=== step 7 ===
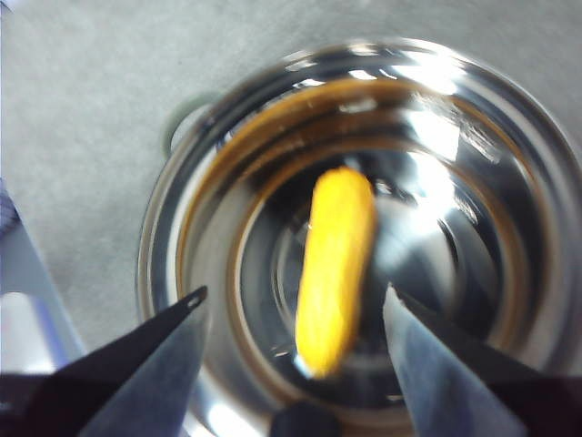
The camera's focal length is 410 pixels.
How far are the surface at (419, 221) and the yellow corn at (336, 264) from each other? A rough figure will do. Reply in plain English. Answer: The distance of the surface at (419, 221) from the yellow corn at (336, 264) is about 93 millimetres.
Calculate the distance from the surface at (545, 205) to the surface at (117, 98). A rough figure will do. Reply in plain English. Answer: A straight line from the surface at (545, 205) to the surface at (117, 98) would be 445 millimetres long.
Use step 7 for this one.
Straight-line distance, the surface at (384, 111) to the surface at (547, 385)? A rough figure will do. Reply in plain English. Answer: Between the surface at (384, 111) and the surface at (547, 385), the distance is 232 millimetres.
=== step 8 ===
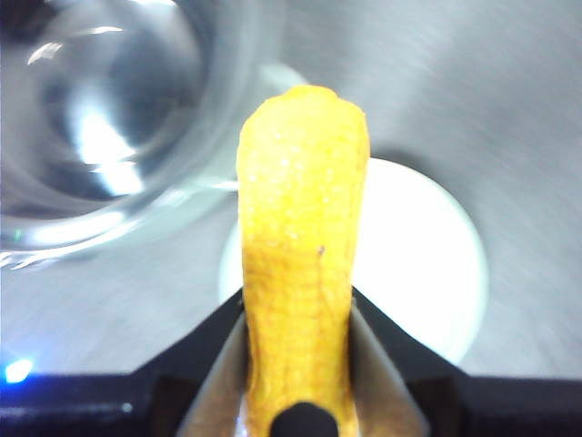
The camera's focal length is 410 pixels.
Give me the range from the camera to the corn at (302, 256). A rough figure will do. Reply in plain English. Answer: From where the picture was taken, the corn at (302, 256) is about 100 millimetres away.
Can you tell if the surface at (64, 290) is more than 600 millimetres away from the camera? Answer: No.
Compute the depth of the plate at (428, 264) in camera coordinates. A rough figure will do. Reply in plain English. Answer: In this image, the depth of the plate at (428, 264) is roughly 340 millimetres.
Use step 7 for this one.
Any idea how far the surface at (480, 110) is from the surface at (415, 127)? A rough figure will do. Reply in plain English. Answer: The vector from the surface at (480, 110) to the surface at (415, 127) has a length of 47 millimetres.
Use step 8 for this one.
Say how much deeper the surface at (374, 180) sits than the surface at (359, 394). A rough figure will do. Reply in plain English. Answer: Relative to the surface at (359, 394), the surface at (374, 180) is further back by 221 millimetres.
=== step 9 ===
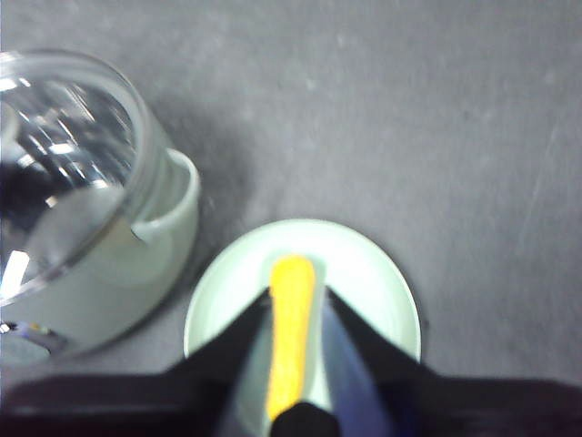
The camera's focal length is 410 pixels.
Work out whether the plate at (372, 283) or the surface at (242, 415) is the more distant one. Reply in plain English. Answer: From the camera's viewpoint, the farther of the plate at (372, 283) and the surface at (242, 415) is the plate at (372, 283).
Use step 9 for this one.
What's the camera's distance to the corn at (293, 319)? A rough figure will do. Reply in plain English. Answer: From where the picture was taken, the corn at (293, 319) is about 338 millimetres away.
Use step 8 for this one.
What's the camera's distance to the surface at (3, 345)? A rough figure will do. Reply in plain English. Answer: The surface at (3, 345) sits 337 millimetres from the camera.
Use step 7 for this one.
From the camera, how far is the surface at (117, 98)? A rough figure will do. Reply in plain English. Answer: Measured from the camera, the surface at (117, 98) is 474 millimetres away.
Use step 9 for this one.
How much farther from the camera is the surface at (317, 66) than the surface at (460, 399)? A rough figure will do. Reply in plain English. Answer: Measured from the camera, the surface at (317, 66) sits behind the surface at (460, 399) by 475 millimetres.
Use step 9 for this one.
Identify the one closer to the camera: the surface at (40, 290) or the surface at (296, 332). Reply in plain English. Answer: From the camera's viewpoint, the closer of the surface at (40, 290) and the surface at (296, 332) is the surface at (40, 290).
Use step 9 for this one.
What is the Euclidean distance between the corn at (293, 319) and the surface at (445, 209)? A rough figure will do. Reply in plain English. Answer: As the crow flies, the corn at (293, 319) to the surface at (445, 209) is 194 millimetres.
